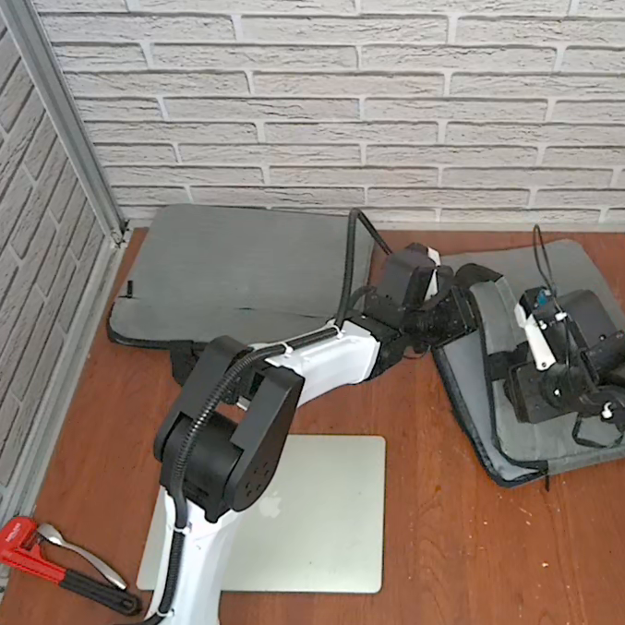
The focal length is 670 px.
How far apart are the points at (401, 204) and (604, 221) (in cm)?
38.7
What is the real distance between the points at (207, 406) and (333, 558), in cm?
43.1
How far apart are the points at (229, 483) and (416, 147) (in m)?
0.741
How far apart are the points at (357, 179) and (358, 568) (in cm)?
65.2
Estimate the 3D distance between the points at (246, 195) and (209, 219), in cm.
8.1
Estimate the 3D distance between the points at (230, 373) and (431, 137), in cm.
67.4
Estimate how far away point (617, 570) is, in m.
0.853
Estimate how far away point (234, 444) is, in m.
0.551
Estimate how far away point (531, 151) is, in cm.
115.4
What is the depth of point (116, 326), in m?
1.056
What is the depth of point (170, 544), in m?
0.598
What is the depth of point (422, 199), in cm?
122.5
